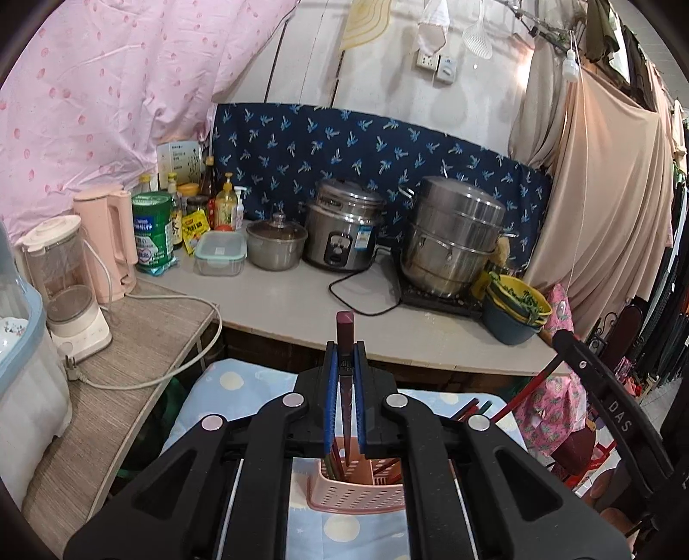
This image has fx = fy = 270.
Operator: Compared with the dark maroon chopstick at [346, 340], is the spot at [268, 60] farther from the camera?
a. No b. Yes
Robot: b.
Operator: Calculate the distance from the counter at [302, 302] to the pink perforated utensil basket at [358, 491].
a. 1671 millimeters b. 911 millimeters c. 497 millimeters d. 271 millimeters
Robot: c.
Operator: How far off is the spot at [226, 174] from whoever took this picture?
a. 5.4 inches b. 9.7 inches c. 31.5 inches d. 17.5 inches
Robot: c.
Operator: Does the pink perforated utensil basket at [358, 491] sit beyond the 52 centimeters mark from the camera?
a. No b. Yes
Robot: a.
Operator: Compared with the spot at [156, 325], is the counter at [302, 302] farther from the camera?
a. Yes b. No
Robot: a.
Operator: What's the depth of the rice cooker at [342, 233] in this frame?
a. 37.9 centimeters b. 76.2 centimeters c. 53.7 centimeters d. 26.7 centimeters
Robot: b.
